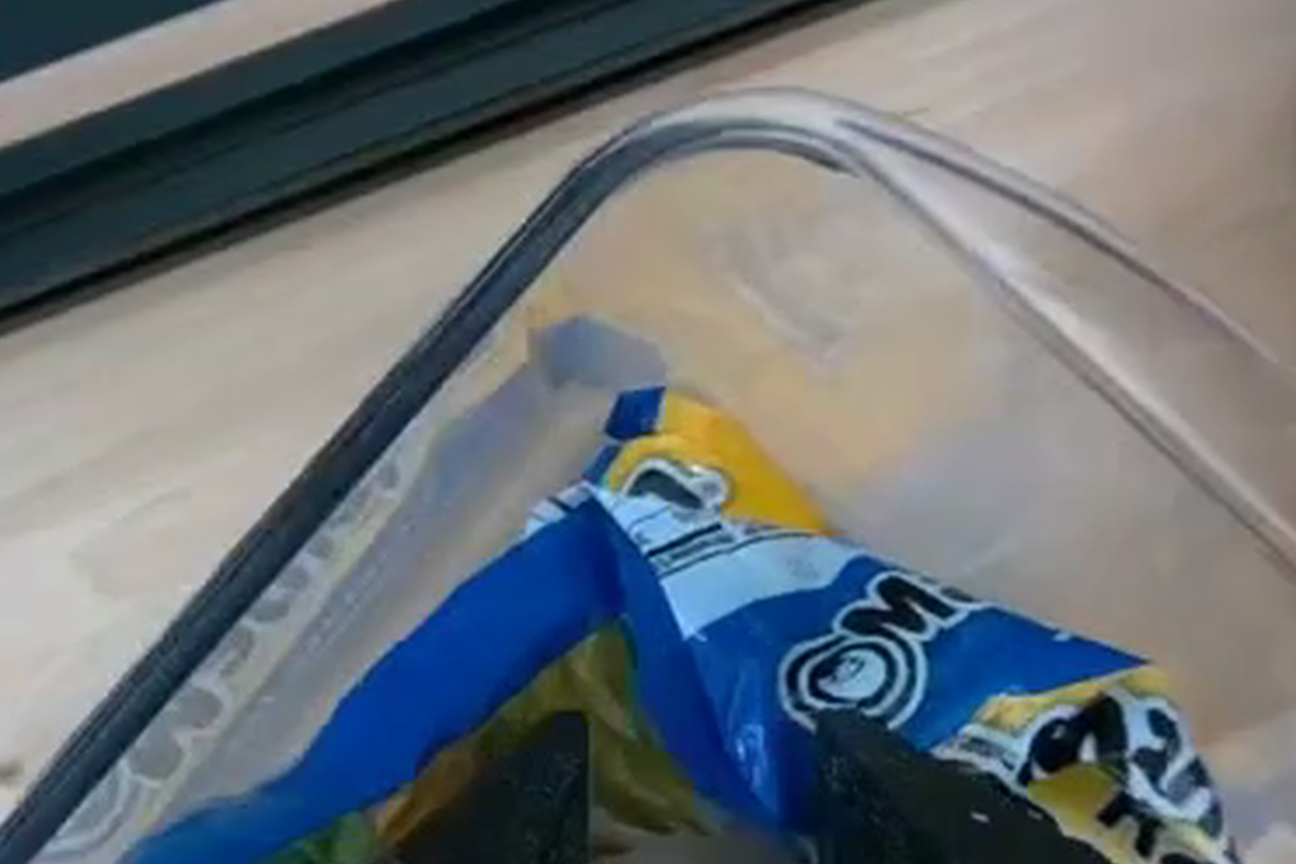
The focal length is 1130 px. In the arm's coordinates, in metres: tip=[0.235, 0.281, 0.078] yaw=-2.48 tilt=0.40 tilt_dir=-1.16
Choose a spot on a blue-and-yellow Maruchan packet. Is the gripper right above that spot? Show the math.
Blue-and-yellow Maruchan packet: pixel (862, 663)
Where the gripper would land: (696, 751)
Offset right in the picture ≈ 0.017 m
Offset up in the picture ≈ 0.008 m
Picture right, in the arm's axes = (cos(yaw), sin(yaw)) = (cos(-2.48), sin(-2.48)) = (-0.789, -0.614)
Picture up, in the arm's axes = (-sin(yaw), cos(yaw)) = (0.614, -0.789)
Move = offset right × picture right + offset up × picture up = 0.017 × (-0.789, -0.614) + 0.008 × (0.614, -0.789) = (-0.009, -0.017) m
Target = tip + move = (0.235, 0.281) + (-0.009, -0.017) = (0.226, 0.264) m
Distance to move = √((-0.009)² + (-0.017)²) = 0.019 m
Lined up (within 0.02 m)? 0.019 < 0.02, so yes
